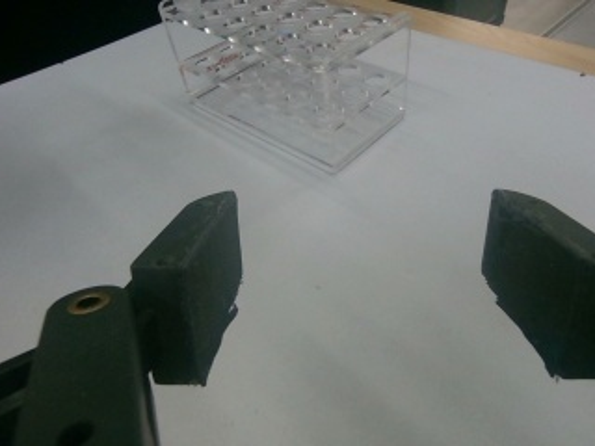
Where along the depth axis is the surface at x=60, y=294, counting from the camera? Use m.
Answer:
Around 0.215 meters.
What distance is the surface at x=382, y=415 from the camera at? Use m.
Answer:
Its depth is about 0.154 meters.
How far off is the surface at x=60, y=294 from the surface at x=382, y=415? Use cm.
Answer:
16.8 centimeters
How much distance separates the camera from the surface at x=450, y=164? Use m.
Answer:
0.249 meters from the camera.
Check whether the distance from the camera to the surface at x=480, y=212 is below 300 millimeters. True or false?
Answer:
True
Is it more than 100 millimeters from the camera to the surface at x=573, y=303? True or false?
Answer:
False
